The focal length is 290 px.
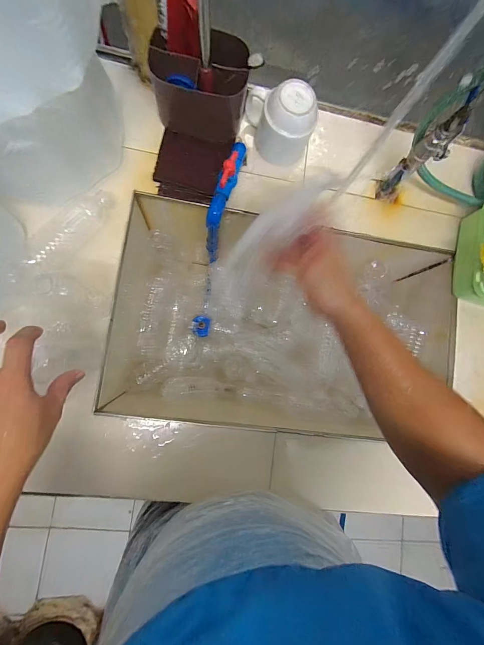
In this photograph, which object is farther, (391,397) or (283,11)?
(283,11)

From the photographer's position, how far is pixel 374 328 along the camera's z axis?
13.09 inches

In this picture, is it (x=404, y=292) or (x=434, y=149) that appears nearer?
(x=434, y=149)

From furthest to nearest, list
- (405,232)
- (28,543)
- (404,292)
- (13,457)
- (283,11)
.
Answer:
(28,543) > (404,292) > (405,232) > (283,11) > (13,457)

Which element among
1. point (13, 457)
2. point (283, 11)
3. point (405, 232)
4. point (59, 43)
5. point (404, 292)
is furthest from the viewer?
point (404, 292)

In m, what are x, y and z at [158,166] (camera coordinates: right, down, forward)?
(-0.155, -0.289, 0.543)

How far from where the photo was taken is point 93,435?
0.497m

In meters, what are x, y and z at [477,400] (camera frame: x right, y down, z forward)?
(0.490, 0.162, 0.610)

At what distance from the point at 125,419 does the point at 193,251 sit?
51.8cm

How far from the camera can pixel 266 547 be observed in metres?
0.283

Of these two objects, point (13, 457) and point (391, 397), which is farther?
point (391, 397)

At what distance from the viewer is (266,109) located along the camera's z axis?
49.6 cm

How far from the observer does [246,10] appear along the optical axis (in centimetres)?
46.7

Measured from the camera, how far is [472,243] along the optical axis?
1.880 feet

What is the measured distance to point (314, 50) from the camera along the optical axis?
0.495 m

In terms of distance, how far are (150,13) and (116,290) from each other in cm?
41.6

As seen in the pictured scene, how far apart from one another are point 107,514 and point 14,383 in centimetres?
140.1

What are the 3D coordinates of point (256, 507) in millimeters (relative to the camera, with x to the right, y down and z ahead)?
(18, 226, 359)

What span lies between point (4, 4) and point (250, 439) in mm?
598

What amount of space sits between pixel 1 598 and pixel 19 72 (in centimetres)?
171.0

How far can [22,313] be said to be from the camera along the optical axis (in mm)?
467

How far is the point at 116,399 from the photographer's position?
0.608 m

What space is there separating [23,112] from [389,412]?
542 millimetres
